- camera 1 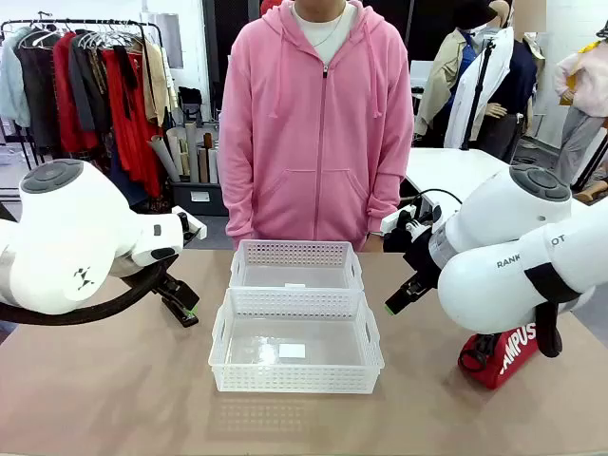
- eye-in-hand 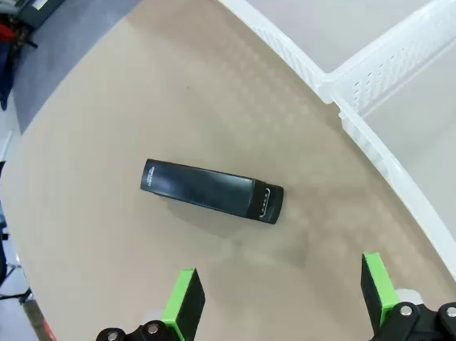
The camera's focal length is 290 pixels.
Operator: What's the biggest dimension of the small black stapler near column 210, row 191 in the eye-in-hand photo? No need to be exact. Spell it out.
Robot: twelve centimetres
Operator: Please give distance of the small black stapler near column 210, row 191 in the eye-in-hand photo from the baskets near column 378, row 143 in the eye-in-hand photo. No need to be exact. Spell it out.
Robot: twelve centimetres
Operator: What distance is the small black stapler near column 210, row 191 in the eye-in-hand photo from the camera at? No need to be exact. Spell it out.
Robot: twenty-one centimetres
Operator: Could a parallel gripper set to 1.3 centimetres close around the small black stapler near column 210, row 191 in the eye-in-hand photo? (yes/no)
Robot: no
